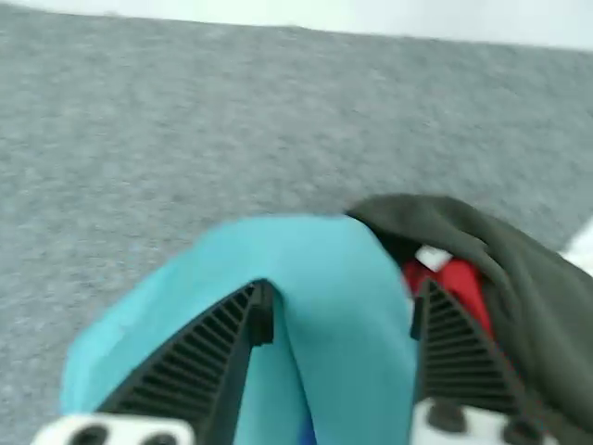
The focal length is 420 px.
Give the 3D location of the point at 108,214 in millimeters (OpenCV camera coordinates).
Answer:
(-147, -7, 329)

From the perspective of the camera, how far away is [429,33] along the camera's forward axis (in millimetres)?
391

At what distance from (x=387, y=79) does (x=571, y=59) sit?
16.7cm

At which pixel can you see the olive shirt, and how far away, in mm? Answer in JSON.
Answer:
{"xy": [505, 264], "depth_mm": 233}

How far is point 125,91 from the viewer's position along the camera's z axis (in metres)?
0.379

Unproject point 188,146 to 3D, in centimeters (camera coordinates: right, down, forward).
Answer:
(-9.0, -6.4, 35.2)

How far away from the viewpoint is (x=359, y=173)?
33.7 centimetres

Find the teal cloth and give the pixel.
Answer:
(324,269)

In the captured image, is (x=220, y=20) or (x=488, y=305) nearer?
(x=488, y=305)

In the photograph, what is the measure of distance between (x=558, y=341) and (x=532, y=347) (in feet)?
0.048

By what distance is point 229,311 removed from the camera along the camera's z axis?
0.114m

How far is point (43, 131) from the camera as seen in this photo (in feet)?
1.194

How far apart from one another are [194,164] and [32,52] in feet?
0.697

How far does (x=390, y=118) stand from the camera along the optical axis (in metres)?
0.358

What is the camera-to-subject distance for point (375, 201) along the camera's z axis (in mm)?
303

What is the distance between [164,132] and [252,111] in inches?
3.05

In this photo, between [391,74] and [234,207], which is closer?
[234,207]

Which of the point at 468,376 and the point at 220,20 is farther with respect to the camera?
the point at 220,20

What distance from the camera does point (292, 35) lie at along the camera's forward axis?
15.71 inches
